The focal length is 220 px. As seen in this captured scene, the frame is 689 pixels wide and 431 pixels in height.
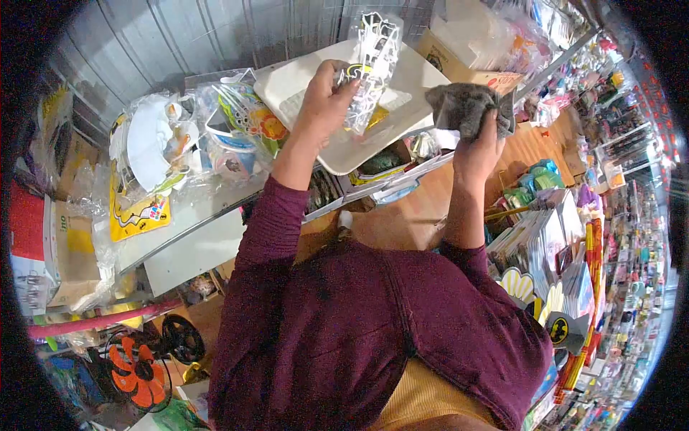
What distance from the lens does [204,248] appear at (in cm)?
74.4

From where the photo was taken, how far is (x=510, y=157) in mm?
1827

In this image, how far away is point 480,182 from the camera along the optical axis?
269 mm

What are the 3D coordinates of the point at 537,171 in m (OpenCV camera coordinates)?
(1.695, -0.425, 1.382)

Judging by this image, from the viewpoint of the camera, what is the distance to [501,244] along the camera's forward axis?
70.9 cm

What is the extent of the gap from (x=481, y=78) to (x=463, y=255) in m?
0.386

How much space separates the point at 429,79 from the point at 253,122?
0.399 meters

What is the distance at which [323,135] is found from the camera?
0.248 metres

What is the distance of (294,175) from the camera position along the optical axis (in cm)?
25.9

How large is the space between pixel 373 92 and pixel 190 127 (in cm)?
28.1

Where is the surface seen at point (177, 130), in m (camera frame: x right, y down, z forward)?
(-0.263, -0.135, 0.243)

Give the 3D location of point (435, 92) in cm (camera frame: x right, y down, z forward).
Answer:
(13.4, -19.4, 28.1)

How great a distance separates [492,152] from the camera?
0.779 feet

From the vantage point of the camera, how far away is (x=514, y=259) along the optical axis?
1.890ft

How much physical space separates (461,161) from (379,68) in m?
0.175

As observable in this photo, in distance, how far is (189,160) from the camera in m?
0.271
